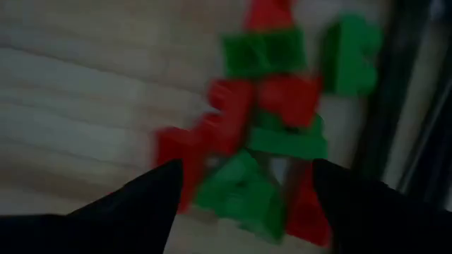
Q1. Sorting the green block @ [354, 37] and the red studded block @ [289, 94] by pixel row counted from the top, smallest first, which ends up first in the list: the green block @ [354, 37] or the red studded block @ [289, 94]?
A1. the green block

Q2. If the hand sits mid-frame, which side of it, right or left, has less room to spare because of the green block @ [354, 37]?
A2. right

